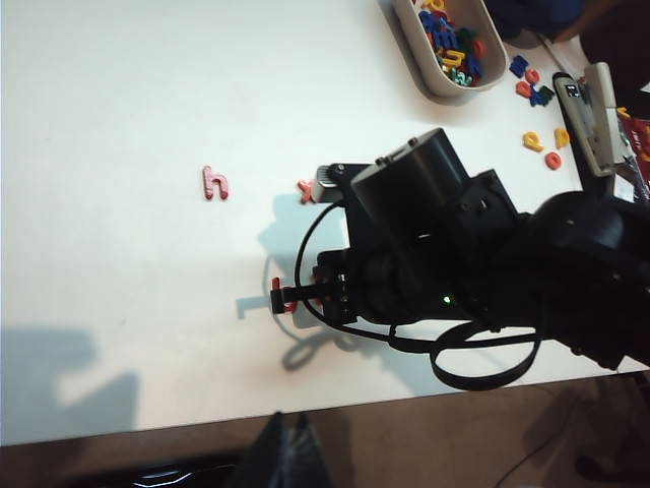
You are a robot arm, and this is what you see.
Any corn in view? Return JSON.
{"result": false}
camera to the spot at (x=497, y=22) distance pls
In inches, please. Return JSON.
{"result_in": 25.4}
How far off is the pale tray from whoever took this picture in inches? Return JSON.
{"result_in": 22.9}
